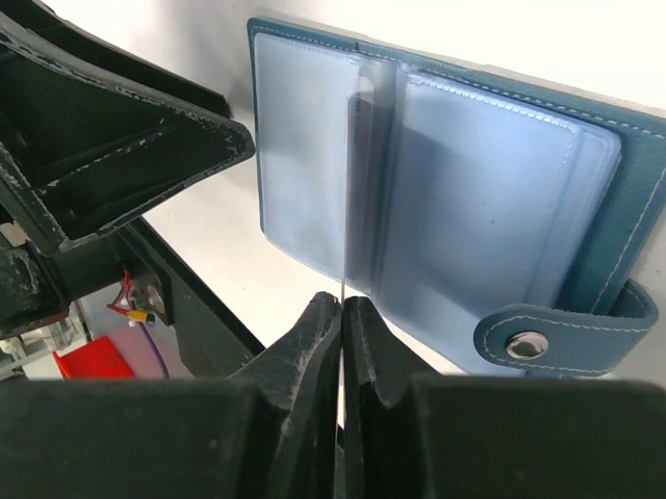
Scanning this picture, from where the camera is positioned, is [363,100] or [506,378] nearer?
[506,378]

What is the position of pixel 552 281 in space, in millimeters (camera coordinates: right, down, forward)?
(62, 9, 124)

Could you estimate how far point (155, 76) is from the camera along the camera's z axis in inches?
8.12

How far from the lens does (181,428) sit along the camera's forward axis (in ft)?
0.105

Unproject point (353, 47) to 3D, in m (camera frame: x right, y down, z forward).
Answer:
(0.007, -0.070, 0.155)

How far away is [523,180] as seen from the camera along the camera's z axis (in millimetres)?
120

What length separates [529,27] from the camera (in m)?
0.114

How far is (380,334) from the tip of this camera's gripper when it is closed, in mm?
46

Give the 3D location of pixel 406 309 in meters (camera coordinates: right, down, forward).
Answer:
(0.029, 0.023, 0.174)

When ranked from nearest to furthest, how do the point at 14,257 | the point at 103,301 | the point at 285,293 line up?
1. the point at 285,293
2. the point at 14,257
3. the point at 103,301

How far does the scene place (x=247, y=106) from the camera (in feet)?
0.721

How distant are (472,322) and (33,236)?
158 millimetres

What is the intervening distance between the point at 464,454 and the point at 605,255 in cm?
10.6

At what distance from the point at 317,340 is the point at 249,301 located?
21.2 cm

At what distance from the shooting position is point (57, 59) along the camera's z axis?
0.144m

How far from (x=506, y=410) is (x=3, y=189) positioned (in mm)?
174

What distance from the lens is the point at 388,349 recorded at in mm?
94

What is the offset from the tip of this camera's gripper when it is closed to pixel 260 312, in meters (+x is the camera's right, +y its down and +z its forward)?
(-0.051, 0.024, 0.148)

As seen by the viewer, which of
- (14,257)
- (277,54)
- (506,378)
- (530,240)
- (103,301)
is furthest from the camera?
(103,301)

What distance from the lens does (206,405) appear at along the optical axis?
3.5cm

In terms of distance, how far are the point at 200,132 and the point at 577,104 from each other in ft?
0.447

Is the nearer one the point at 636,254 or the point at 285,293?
the point at 636,254

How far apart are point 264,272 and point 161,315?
0.740 feet

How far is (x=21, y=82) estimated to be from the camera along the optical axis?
0.477 feet

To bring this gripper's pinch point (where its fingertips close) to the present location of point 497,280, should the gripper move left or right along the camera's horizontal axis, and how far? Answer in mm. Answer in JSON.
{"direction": "right", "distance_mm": 48}

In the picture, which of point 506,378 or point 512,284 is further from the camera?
point 512,284

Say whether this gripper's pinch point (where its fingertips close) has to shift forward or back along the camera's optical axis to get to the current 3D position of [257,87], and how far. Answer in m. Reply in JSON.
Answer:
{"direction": "forward", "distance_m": 0.035}
